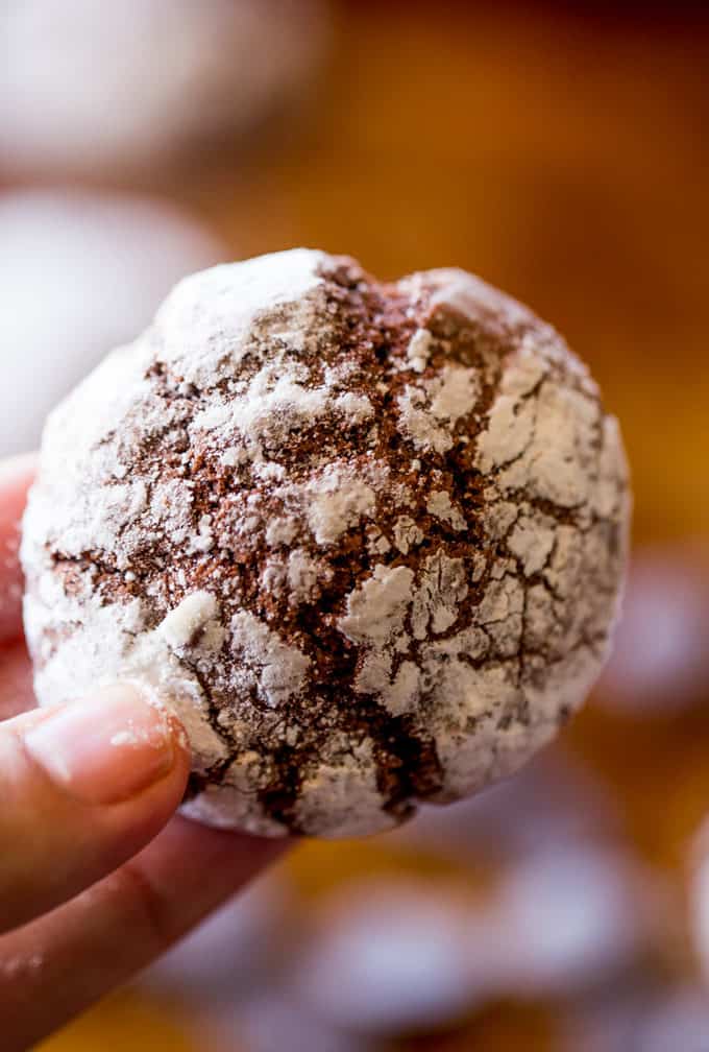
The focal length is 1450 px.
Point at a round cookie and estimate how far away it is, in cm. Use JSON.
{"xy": [333, 535], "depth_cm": 11.7}
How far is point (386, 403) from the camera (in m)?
0.121
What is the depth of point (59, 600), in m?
0.124
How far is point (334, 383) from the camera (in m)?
0.121
